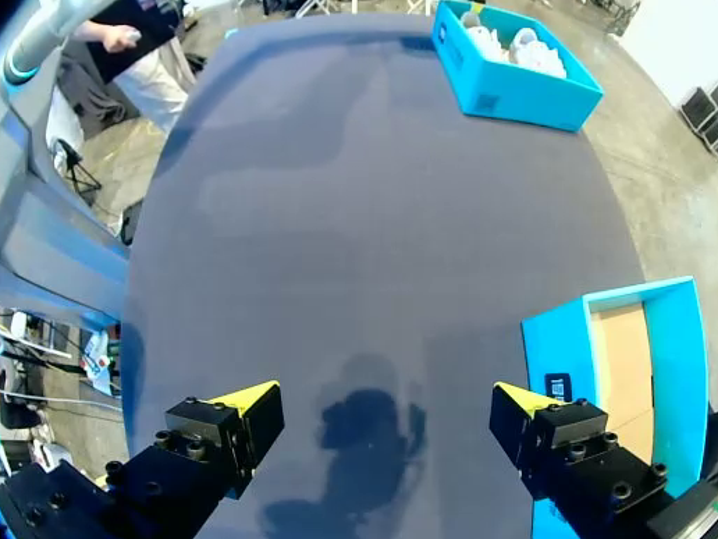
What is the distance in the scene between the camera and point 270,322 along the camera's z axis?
0.376 meters

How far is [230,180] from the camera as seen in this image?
459mm

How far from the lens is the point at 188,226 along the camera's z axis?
0.433 m

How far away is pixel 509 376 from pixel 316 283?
0.293 metres

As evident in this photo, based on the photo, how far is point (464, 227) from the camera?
413mm

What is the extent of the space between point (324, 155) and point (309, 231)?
14.6cm

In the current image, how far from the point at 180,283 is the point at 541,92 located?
0.724 meters

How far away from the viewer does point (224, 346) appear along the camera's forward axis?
367 millimetres

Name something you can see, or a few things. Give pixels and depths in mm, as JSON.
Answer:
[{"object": "shoe-filled box", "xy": [515, 66], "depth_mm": 368}]

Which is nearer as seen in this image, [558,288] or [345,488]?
[345,488]

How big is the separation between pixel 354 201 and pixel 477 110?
32.1 centimetres

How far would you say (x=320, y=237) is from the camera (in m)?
0.414

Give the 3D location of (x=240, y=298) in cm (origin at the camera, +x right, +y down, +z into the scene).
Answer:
(-16.9, 4.0, 38.9)

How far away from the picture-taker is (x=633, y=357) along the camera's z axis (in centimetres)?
32.2

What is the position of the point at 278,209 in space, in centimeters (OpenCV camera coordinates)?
(-12.4, -9.2, 43.3)

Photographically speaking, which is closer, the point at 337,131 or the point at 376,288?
the point at 376,288

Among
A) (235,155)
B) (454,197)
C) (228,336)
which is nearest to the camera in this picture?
(228,336)

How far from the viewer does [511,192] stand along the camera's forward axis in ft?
1.421
